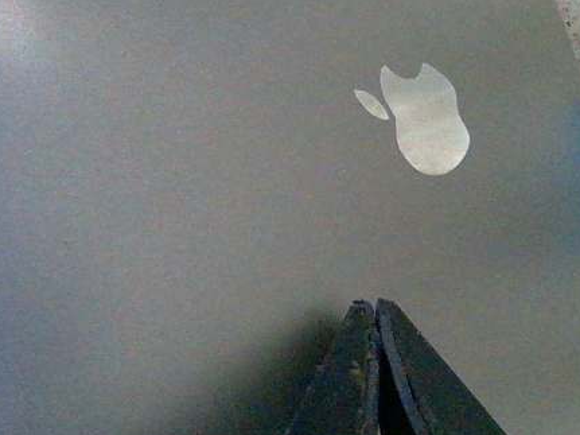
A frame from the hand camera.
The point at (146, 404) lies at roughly 3 in from the camera.
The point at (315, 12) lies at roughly 5 in from the camera.
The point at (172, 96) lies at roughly 4 in from the camera.
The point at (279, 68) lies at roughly 4 in from the camera.
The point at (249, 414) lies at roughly 4 in from the camera.
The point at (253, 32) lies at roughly 4 in from the camera.
